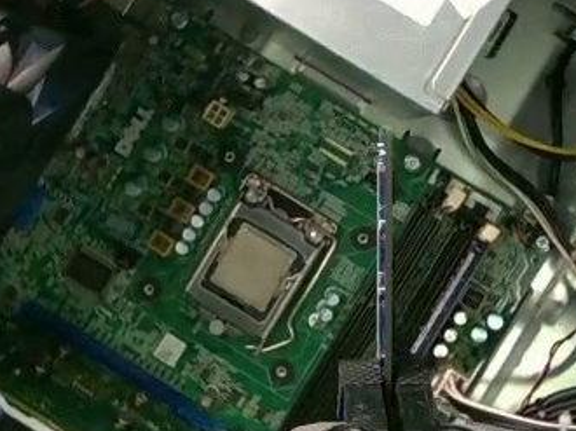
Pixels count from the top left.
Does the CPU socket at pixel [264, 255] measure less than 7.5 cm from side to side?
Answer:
yes
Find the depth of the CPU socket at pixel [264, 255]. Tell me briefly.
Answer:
The distance between the lens and the CPU socket at pixel [264, 255] is 32.6 cm.
